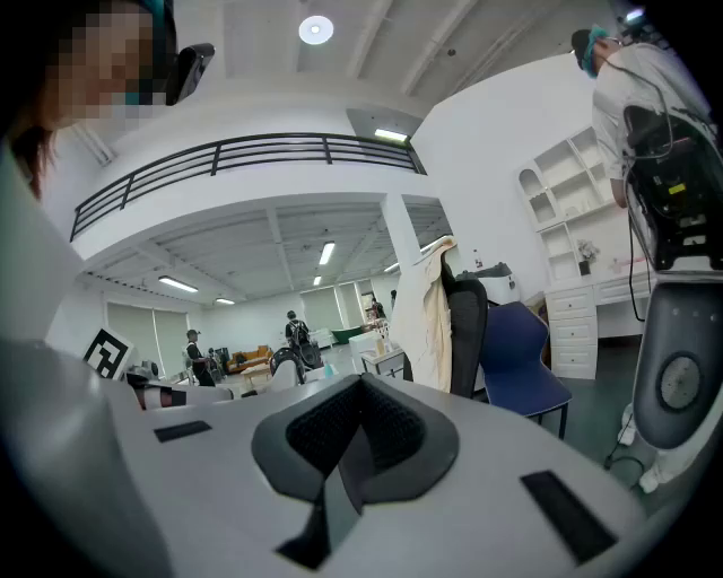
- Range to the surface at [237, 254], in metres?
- 2.808 m.
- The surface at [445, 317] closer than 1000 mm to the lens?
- Yes.
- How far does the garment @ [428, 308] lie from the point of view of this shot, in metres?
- 0.570 m.
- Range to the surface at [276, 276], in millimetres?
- 4580 mm.
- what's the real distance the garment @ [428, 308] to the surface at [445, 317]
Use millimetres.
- 66 mm.
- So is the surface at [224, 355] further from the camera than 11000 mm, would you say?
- No.
